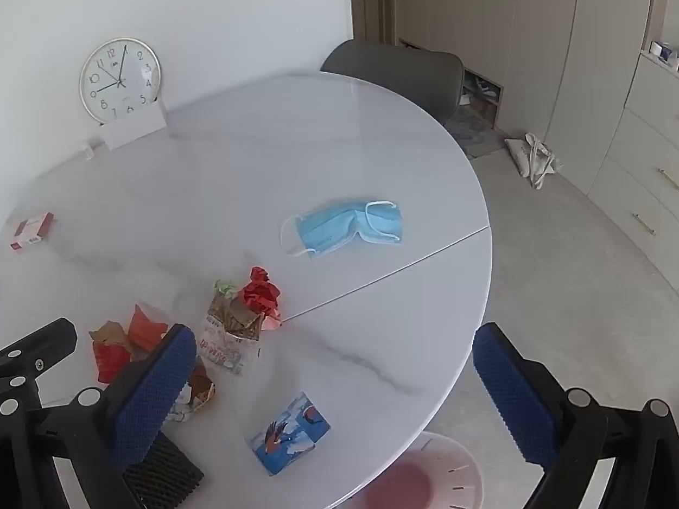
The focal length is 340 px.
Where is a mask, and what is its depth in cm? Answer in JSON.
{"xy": [346, 226], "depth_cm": 49.3}
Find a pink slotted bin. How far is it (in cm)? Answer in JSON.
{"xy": [411, 495], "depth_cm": 56.2}
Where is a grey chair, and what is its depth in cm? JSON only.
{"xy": [394, 77], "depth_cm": 88.5}
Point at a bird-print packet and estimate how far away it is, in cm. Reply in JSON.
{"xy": [289, 432], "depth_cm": 29.6}
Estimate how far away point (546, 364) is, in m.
1.003
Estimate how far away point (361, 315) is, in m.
0.418
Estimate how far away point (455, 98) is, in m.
0.807
